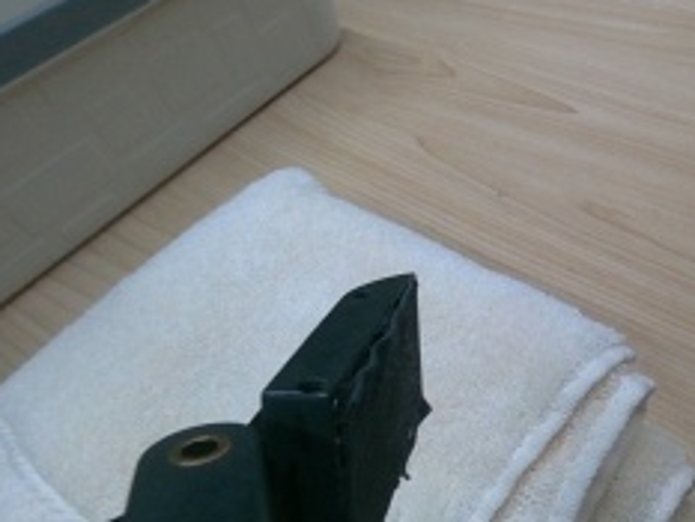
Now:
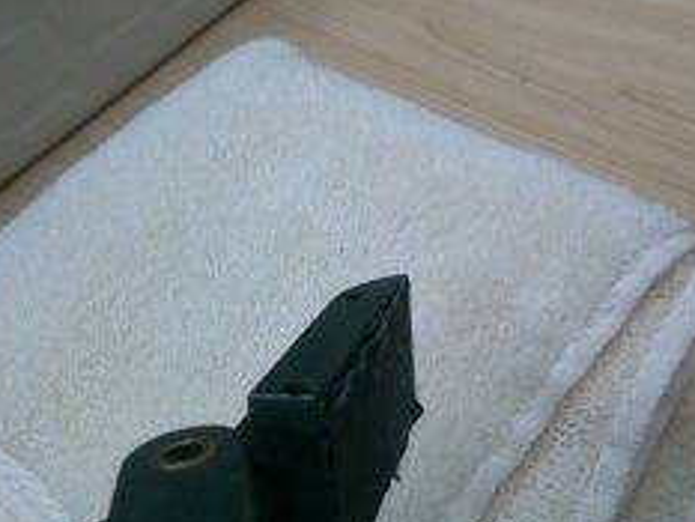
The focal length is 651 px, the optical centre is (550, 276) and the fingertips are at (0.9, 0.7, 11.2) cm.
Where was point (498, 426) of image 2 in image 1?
[470, 497]
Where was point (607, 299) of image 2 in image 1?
[555, 400]
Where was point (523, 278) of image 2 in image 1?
[493, 381]
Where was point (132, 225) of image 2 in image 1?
[184, 329]
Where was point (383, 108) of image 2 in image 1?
[386, 236]
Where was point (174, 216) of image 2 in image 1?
[217, 323]
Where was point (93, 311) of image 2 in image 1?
[153, 400]
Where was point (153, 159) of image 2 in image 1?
[201, 274]
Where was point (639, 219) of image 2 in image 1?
[583, 336]
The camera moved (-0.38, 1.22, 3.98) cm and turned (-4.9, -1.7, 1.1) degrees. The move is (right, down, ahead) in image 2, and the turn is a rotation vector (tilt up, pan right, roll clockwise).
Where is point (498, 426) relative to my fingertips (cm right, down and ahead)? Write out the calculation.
In image 1: (470, 497)
Lens distortion: small, but the parallax is too slight for a reliable depth
Depth by eye ~ 11.4 cm
Right of the camera = (x - centre x) * depth / focal length = (498 - 550) * 11.4 / 651 = -0.9 cm
Down from the camera = (y - centre y) * depth / focal length = (426 - 276) * 11.4 / 651 = 2.6 cm
From the fingertips = (right, down, depth) - fingertips = (-0.9, 2.6, 11.4) - (0.9, 0.7, 11.2) = (-1.8, 1.9, 0.2) cm
Is that point where the fingertips would close? no
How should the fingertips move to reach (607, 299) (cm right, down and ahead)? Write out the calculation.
In image 1: (555, 400)
Lens distortion: small
Without the rotation = (555, 400) rotated by (4.9, 1.7, -1.1) degrees = (576, 343)
Parallax in y = 343 - 299 = 44 px
Pixels from centre = 343 - 276 = 67 px
Depth = (focal length * move down - pixels from centre * move ahead) / parallax = (651 * 1.22 - 67 * 3.98) / 44 = (794.22 - 266.66) / 44 = 527.56 / 44 = 12.0 cm
Right of the camera = (x - centre x) * depth / focal length = (607 - 550) * 12.0 / 651 = 1.1 cm
Down from the camera = (y - centre y) * depth / focal length = (299 - 276) * 12.0 / 651 = 0.4 cm
From the fingertips = (right, down, depth) - fingertips = (1.1, 0.4, 12.0) - (0.9, 0.7, 11.2) = (0.2, -0.3, 0.8) cm
Is that point where the fingertips would close? maybe
